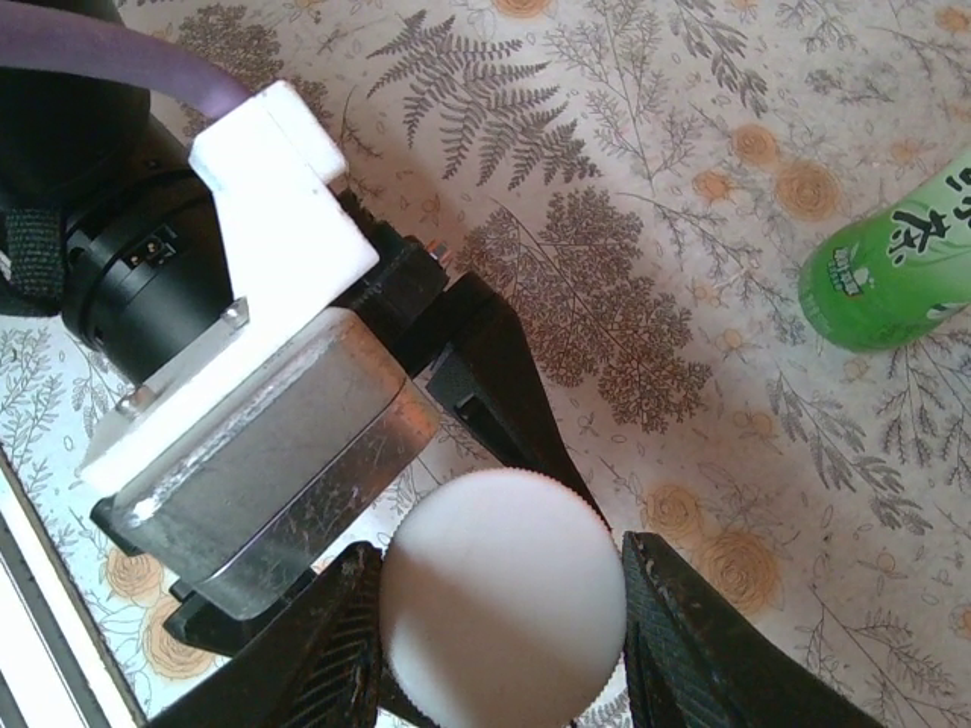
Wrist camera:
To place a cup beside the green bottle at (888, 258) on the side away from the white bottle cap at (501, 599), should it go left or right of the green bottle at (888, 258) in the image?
Right
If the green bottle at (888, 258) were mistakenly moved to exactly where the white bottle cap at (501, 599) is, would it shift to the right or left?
Left
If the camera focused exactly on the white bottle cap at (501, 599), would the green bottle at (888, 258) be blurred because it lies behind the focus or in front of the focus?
Behind the focus
